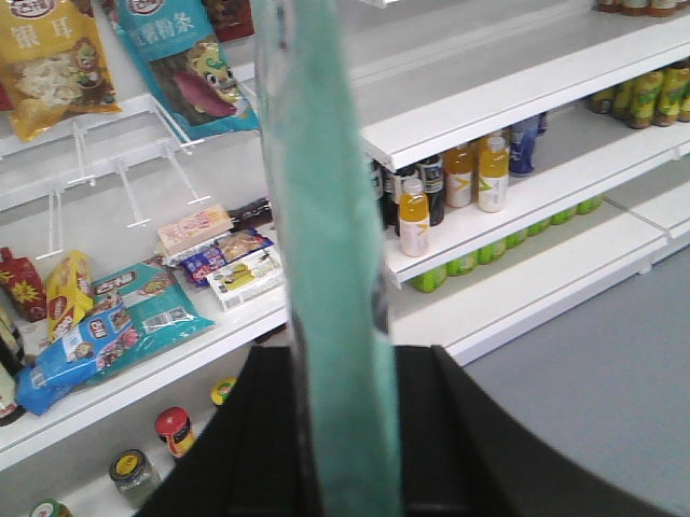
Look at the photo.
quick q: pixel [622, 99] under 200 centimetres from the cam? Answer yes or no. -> Yes.
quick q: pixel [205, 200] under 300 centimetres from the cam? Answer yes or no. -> Yes.
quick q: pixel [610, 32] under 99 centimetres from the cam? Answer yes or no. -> No.
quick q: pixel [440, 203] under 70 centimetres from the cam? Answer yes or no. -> No.
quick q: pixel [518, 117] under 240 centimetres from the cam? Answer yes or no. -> Yes.
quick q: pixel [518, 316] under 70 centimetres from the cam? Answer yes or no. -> No.
